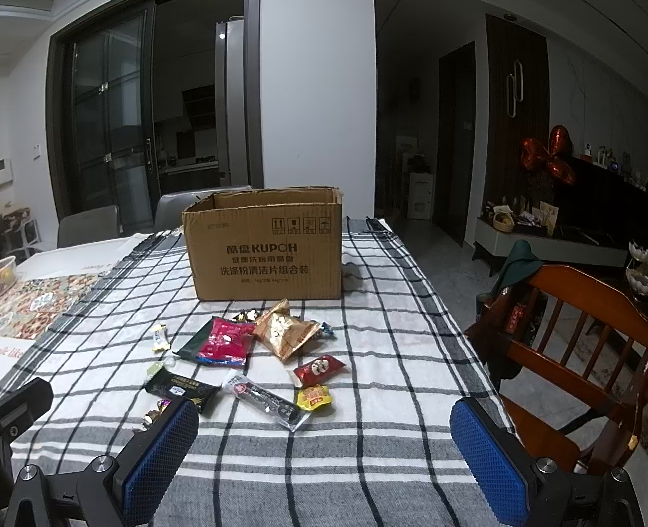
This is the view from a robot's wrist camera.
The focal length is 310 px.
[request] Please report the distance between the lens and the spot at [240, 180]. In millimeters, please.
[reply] 1720
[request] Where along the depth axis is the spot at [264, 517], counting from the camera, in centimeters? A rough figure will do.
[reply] 17
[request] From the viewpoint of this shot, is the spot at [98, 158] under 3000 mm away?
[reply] yes
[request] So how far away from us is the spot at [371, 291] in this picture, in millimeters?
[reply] 494
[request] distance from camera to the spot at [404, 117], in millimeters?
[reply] 3570
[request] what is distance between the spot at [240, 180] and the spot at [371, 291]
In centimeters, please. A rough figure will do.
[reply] 146
